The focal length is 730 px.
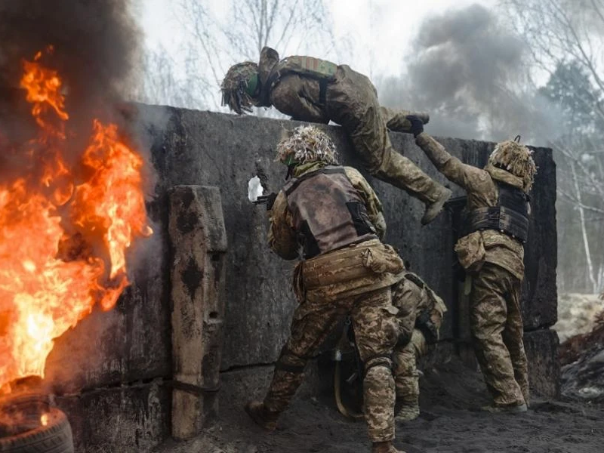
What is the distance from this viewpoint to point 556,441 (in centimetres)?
594

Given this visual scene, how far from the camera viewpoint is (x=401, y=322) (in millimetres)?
6041

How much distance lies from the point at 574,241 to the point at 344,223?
30.4 m

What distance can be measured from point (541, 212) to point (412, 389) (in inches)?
143

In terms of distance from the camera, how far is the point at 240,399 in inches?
224

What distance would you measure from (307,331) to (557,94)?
2606 cm

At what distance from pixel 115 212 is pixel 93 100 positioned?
756 mm

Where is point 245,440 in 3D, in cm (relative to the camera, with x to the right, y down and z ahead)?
(-40, 151, 509)

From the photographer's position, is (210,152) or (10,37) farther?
(210,152)

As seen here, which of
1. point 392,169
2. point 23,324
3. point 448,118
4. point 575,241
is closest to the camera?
point 23,324

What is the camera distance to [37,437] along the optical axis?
3.23 meters

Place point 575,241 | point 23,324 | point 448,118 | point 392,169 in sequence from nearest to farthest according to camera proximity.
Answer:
point 23,324 < point 392,169 < point 448,118 < point 575,241

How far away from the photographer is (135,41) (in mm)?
5078

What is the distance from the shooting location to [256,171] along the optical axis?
19.7 feet

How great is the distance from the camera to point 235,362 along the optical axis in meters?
5.69

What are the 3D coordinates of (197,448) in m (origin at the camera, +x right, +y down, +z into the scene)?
(-0.71, 1.51, 4.92)

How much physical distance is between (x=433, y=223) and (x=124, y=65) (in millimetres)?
4036

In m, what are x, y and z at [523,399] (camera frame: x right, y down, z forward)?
(2.07, 1.61, 6.86)

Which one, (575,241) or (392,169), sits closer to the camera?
(392,169)

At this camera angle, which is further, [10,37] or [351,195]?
[351,195]

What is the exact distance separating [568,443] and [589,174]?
16.8 meters

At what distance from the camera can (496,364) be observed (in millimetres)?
6799

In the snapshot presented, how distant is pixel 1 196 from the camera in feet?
13.8
